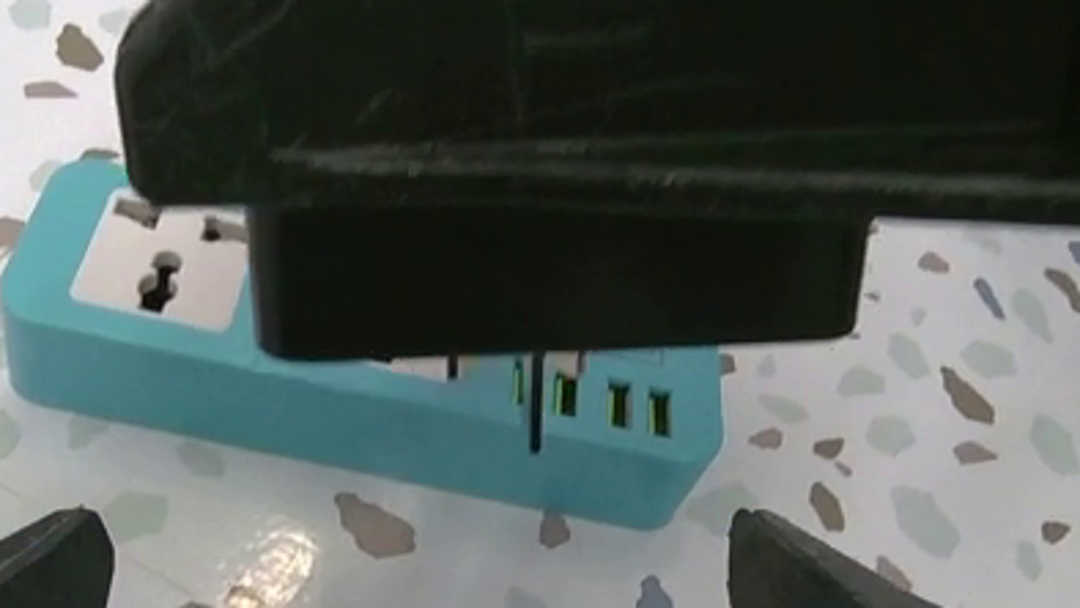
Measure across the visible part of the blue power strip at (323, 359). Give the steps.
True span ≈ 15.5 cm
Endpoints: (8, 262), (700, 476)
Span in the image = √((700 − 8)² + (476 − 262)²) = 724 px
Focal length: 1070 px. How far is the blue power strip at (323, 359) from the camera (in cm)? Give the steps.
Depth = focal length × true span ÷ span in the image = 1070 × 15.5 ÷ 724 = 22.9 cm
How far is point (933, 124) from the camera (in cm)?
7.6
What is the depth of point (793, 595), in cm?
12.1
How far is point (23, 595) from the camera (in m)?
0.119
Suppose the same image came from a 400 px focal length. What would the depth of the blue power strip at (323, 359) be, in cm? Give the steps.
Depth = focal length × true span ÷ span in the image = 400 × 15.5 ÷ 724 = 8.6 cm
